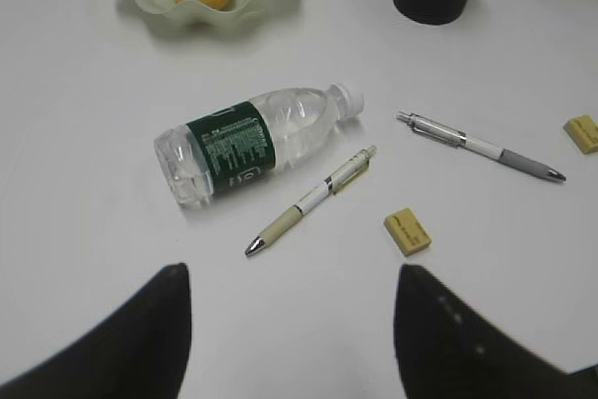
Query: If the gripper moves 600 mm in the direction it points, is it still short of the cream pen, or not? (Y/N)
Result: N
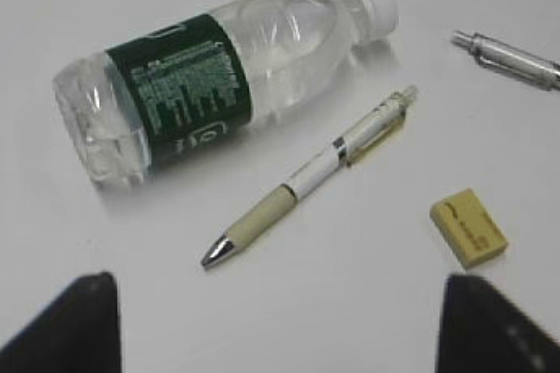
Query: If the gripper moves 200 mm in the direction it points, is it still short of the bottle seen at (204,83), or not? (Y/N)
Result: Y
